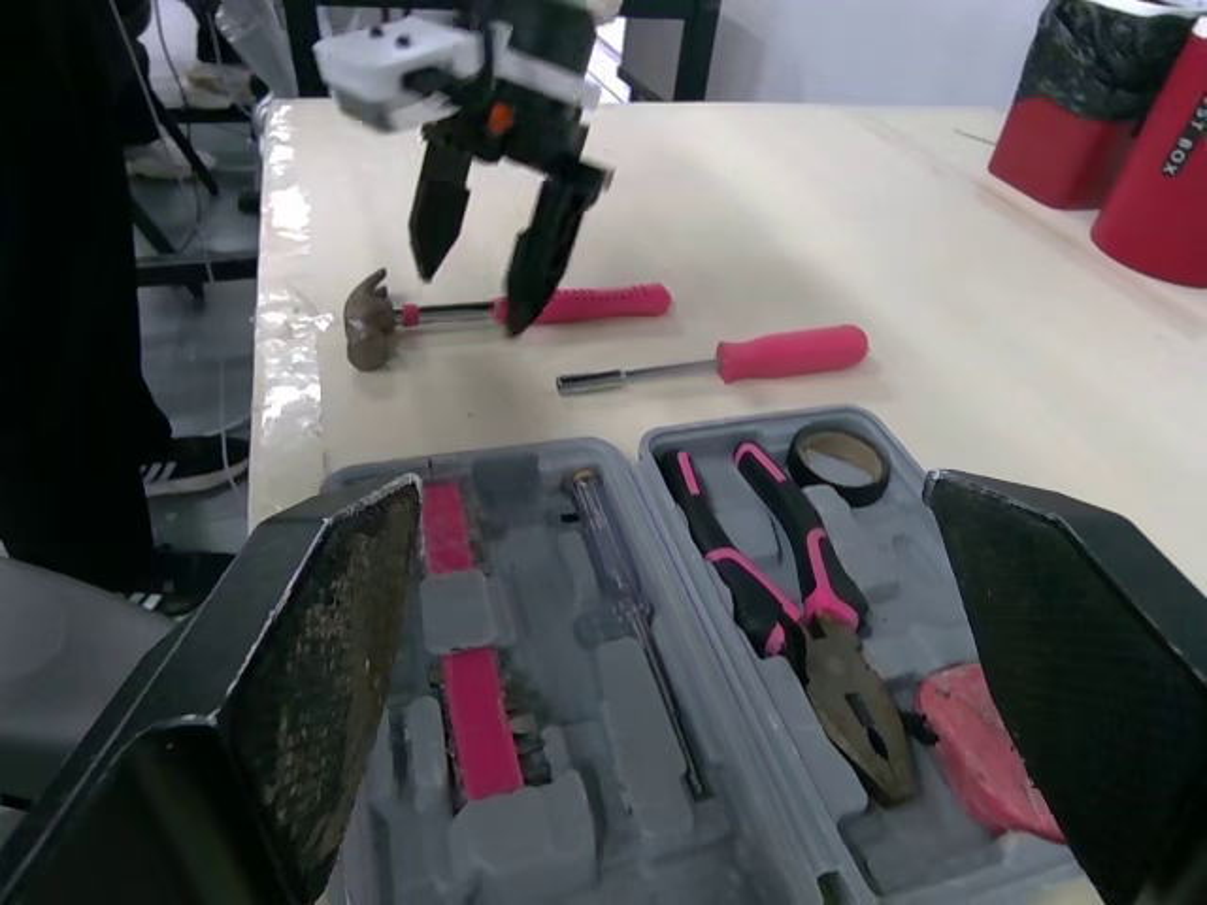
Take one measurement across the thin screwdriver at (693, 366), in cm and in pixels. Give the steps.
Physical span ≈ 16.2 cm
Opposite edges: (557, 384), (865, 344)
Span in the image = sqrt((865 - 557)^2 + (384 - 344)^2) = 311 px
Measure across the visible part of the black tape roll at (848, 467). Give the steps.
Physical span ≈ 4.2 cm
Opposite edges: (790, 443), (886, 483)
Span in the image = sqrt((886 - 790)^2 + (483 - 443)^2) = 104 px
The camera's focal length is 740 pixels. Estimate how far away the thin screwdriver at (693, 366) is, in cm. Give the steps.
Depth = focal length * physical span / span in the image = 740 * 16.2 / 311 = 38.5 cm
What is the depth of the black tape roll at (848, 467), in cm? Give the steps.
Depth = focal length * physical span / span in the image = 740 * 4.2 / 104 = 29.9 cm
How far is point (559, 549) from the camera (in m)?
0.279
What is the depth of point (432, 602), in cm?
24.4
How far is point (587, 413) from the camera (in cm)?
34.8
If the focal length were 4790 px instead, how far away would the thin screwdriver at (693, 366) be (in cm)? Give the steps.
Depth = focal length * physical span / span in the image = 4790 * 16.2 / 311 = 249.5 cm
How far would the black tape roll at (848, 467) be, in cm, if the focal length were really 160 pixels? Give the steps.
Depth = focal length * physical span / span in the image = 160 * 4.2 / 104 = 6.5 cm
